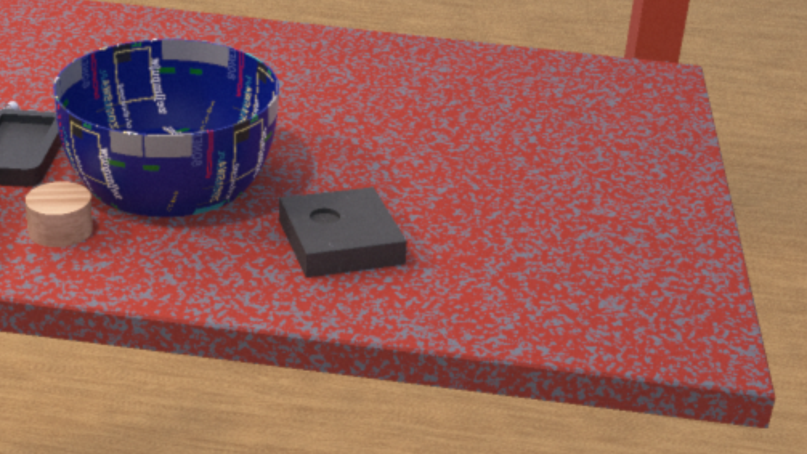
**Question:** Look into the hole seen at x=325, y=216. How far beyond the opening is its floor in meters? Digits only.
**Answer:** 0.005

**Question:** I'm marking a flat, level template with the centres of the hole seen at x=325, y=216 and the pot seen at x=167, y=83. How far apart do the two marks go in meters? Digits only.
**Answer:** 0.156

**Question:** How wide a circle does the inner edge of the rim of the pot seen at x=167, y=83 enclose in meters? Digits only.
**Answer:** 0.171

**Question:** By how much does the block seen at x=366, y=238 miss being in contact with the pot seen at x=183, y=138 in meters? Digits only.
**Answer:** 0.032

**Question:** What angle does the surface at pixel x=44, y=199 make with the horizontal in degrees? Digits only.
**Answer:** 0

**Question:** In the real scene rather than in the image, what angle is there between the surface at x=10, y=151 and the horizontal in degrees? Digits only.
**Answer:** 0

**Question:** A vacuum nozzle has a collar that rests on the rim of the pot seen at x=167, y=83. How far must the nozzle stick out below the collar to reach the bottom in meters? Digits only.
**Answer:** 0.075

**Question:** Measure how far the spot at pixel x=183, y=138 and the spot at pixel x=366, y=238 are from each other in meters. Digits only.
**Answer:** 0.152

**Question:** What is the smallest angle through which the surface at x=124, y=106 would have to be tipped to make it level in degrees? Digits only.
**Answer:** 71

